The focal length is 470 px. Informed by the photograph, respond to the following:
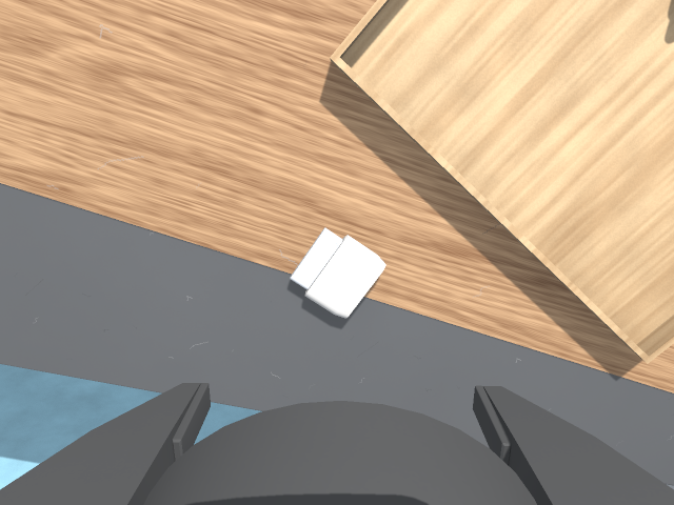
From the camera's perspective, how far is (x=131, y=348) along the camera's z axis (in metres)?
0.251

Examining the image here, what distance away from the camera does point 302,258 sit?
234 millimetres

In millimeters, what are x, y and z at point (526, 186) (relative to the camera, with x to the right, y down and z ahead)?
(88, -31, 218)

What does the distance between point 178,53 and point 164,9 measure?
18mm

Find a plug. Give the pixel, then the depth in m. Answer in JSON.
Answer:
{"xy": [337, 273], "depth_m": 0.226}

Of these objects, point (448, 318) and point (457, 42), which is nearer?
point (457, 42)

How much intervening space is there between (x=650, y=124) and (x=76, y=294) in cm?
28.9

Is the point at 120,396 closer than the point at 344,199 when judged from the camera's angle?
No

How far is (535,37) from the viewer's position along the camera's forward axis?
7.83 inches

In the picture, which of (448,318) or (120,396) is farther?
(120,396)

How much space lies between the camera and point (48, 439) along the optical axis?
0.547 m

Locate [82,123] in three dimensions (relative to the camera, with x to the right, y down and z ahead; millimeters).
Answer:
(-118, -60, 216)

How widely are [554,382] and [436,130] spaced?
151mm

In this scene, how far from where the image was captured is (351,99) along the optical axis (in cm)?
21.1

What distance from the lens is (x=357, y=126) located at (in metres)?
0.214

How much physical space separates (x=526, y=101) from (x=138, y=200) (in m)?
0.186

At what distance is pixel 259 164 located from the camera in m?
0.220

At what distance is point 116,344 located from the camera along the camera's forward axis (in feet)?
0.823
